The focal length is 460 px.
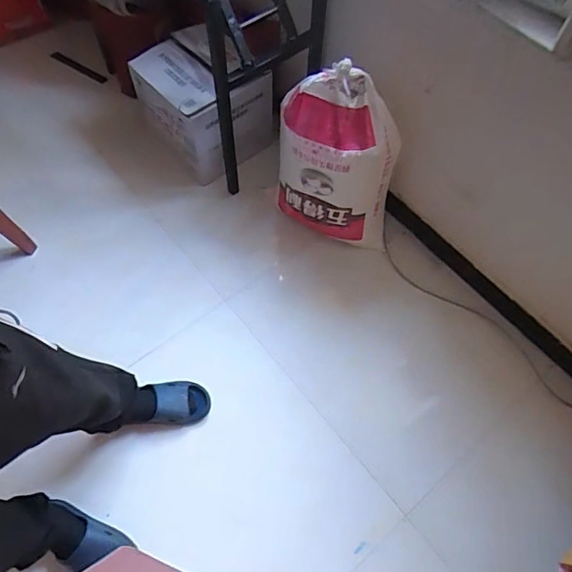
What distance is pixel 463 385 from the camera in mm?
1577

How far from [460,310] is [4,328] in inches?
53.63

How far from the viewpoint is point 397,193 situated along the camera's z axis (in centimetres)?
155.9

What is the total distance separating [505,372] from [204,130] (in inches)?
49.20

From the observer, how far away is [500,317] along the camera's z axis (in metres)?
1.560

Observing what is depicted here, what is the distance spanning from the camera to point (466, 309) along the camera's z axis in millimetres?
1585

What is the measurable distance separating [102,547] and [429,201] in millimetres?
1340

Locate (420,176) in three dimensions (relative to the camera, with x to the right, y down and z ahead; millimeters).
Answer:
(421, -344, 1447)

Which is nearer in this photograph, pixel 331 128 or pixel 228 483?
pixel 331 128

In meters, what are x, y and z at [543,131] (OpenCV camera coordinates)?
(0.646, -0.388, 1.158)

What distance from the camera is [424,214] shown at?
1.553 m

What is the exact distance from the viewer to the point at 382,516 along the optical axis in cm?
125.1

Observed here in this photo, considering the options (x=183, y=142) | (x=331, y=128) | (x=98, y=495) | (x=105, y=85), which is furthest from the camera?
(x=105, y=85)

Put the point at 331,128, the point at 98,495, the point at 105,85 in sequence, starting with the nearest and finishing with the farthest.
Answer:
the point at 331,128 → the point at 98,495 → the point at 105,85

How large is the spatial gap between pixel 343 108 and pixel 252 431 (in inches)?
38.40

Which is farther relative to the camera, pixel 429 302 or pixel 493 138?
pixel 429 302

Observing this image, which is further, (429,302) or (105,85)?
(105,85)

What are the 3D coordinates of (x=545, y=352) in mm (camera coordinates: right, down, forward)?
(837, 215, 1489)

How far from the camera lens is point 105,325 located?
166.9cm

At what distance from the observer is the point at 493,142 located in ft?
4.110

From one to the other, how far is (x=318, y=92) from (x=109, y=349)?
1.093 metres

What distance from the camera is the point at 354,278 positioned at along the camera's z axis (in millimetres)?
1622

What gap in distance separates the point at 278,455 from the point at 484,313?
0.829m
